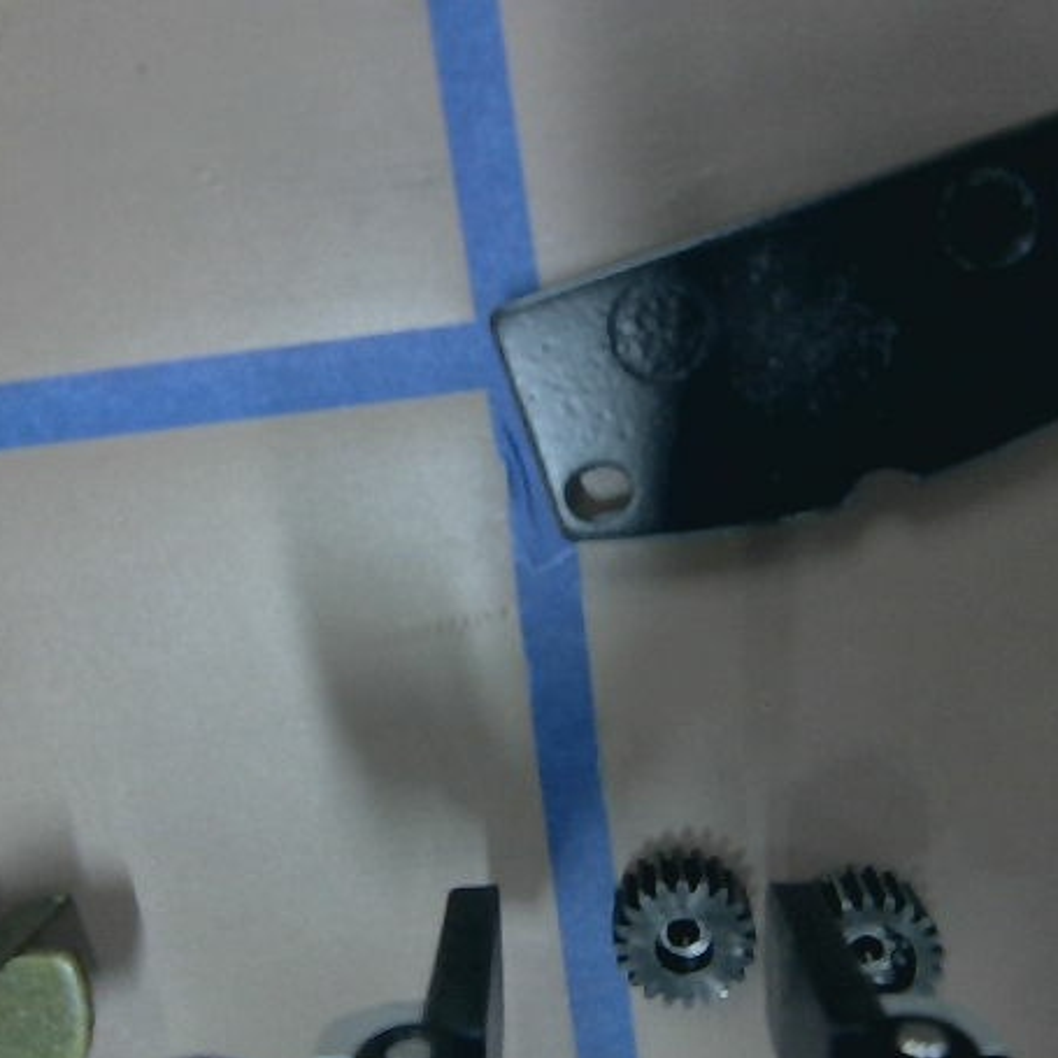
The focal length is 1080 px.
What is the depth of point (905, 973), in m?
0.17
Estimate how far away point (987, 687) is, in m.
0.17
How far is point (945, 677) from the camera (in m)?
0.17
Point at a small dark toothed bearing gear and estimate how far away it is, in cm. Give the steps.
Position in the image: (684, 917)
Opposite edges: (684, 849), (684, 1003)
Span in pixels = 1003 − 849 = 154 px
Real span ≈ 2.4 cm
Distance = focal length × real span ÷ span in pixels = 1080 × 2.4 ÷ 154 = 16.8 cm
